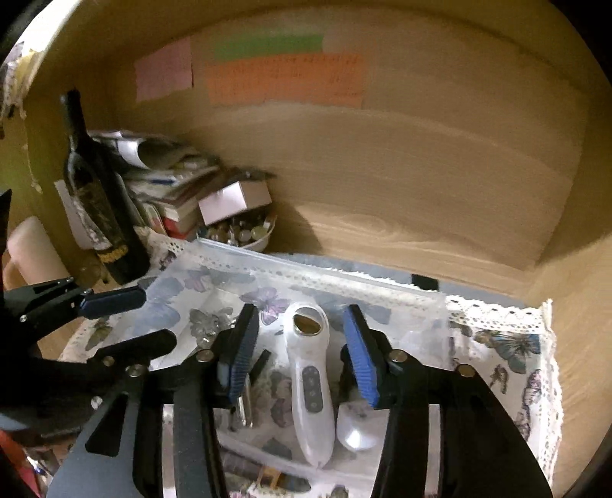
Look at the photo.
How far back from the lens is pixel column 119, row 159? roughly 21.9 cm
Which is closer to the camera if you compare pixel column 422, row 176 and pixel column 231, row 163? pixel column 422, row 176
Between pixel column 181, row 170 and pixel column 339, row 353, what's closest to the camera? pixel column 339, row 353
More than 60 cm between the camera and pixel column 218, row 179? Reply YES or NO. NO
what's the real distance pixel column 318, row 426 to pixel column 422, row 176 roughly 27.9 cm
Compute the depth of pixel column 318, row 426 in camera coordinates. roughly 14.8 cm
